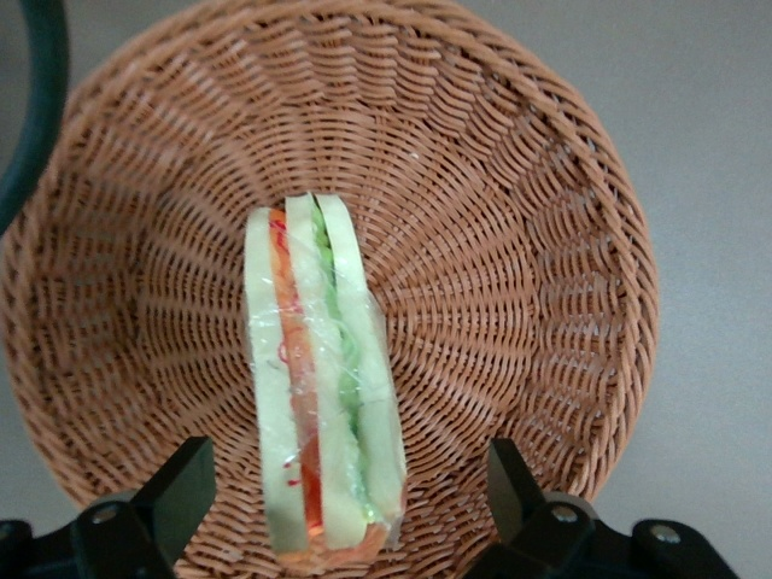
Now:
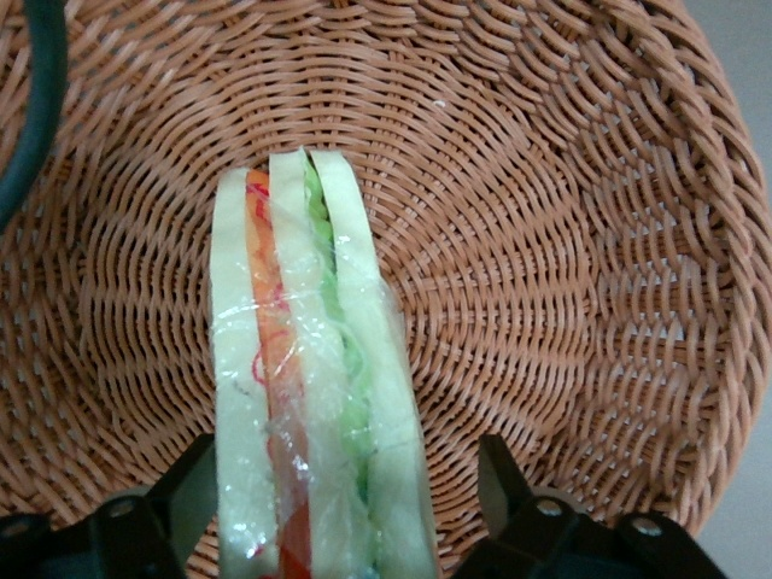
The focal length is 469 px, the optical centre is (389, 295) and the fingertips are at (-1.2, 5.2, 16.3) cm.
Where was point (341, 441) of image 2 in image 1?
[339, 398]
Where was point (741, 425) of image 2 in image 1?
[635, 397]
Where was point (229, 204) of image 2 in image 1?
[257, 235]
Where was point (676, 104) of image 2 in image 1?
[579, 164]
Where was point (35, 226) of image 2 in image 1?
[108, 250]
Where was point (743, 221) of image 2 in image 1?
[629, 248]
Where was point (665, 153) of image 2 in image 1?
[577, 197]
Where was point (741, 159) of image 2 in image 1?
[628, 204]
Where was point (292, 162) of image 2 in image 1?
[302, 203]
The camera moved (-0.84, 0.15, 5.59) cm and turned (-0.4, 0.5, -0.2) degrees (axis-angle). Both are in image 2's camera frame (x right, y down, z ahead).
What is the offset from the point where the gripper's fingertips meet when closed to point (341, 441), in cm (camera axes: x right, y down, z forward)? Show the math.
Match in image 1: (339, 398)
Lens distortion: small
Corrected for the turn = (339, 398) rotated by (0.4, -0.5, 0.2) degrees = (335, 394)
Parallax in y = 394 - 441 = -47 px
Pixels from centre = 394 - 295 = 99 px
Depth = (focal length · move down - pixels from centre · move ahead) / parallax = (469 · 0.15 - 99 · 5.59) / (-47) = (70.35 - 553.41) / (-47) = -483.06 / (-47) = 10.3 cm
Right of the camera = (x - centre x) · depth / focal length = (341 - 389) · 10.3 / 469 = -1.1 cm
Down from the camera = (y - centre y) · depth / focal length = (441 - 295) · 10.3 / 469 = 3.2 cm
Offset = (right, down, depth) - fingertips = (-1.1, 3.2, 10.3) - (-1.2, 5.2, 16.3) = (0.1, -2.0, -6.0) cm
Between the fingers? no
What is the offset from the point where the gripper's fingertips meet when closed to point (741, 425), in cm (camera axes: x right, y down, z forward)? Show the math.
Match in image 1: (635, 397)
Lens distortion: small
Corrected for the turn = (635, 397) rotated by (0.4, -0.5, 0.2) degrees = (629, 394)
Parallax in x = 629 - 741 = -112 px
Pixels from centre = 629 - 389 = 240 px
Depth = (focal length · move right - pixels from centre · move ahead) / parallax = (469 · (-0.84) - 240 · 5.59) / (-112) = (-393.96 - 1341.6) / (-112) = -1735.56 / (-112) = 15.5 cm
Right of the camera = (x - centre x) · depth / focal length = (741 - 389) · 15.5 / 469 = 11.6 cm
Down from the camera = (y - centre y) · depth / focal length = (425 - 295) · 15.5 / 469 = 4.3 cm
Offset = (right, down, depth) - fingertips = (11.6, 4.3, 15.5) - (-1.2, 5.2, 16.3) = (12.8, -0.9, -0.8) cm
Between the fingers? no
